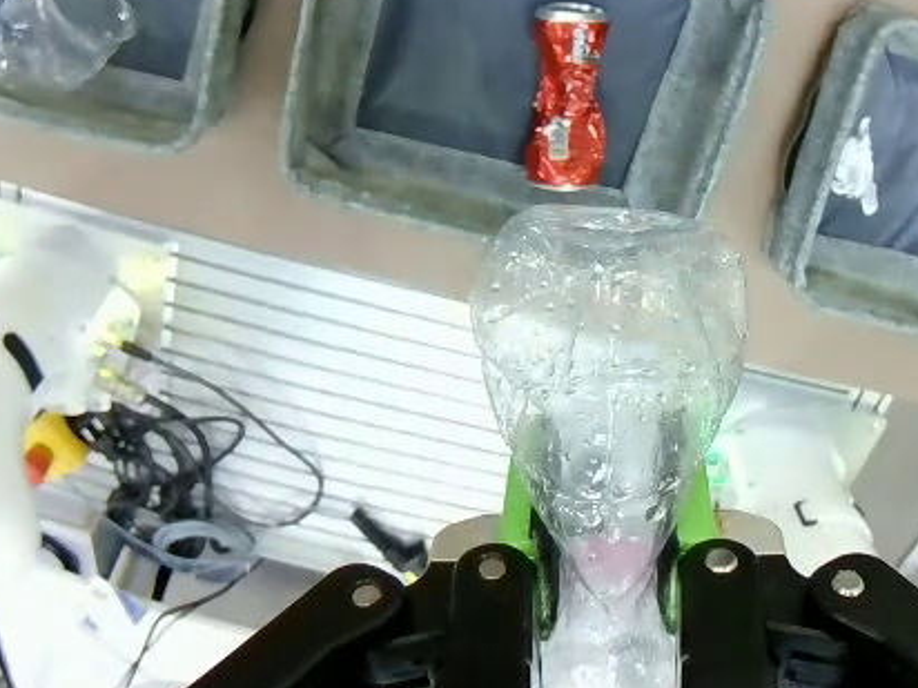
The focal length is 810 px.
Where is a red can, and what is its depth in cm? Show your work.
Position in the image: (569, 30)
Edges: (565, 190), (568, 3)
Apparent size = sqrt((568 - 565)**2 + (190 - 3)**2) = 187 px
Real size ~ 12.9 cm
Distance from the camera = focal length * real size / apparent size = 810 * 12.9 / 187 = 55.9 cm
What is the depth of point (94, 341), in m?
0.713
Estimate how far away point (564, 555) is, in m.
0.116
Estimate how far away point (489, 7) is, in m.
0.543
